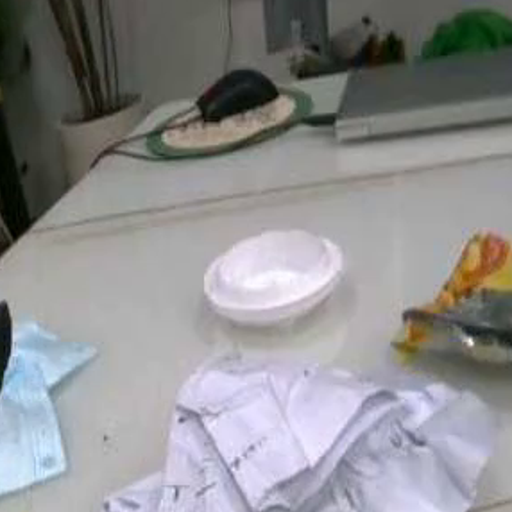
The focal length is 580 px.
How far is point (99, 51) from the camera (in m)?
2.56
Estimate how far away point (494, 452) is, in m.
0.26
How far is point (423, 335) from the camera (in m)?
0.31
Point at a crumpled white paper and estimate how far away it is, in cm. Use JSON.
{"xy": [303, 477], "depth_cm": 21.6}
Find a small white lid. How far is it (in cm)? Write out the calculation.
Pixel: (273, 271)
Edges: (211, 308), (337, 245)
Apparent span = sqrt((337 - 211)**2 + (308 - 245)**2) = 141 px
True span ~ 9.3 cm
Distance = focal length * true span / apparent span = 580 * 9.3 / 141 = 38.3 cm
